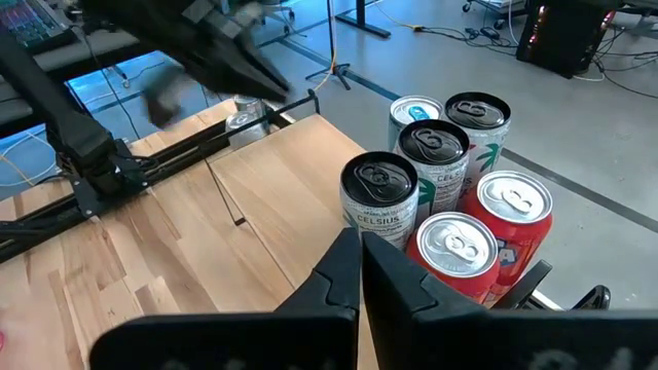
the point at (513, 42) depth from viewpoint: 2770 millimeters
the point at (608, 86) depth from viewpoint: 2252 millimeters
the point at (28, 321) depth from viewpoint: 499 millimeters
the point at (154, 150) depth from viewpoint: 770 millimeters
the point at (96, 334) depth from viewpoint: 478 millimeters
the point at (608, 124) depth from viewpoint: 1985 millimeters
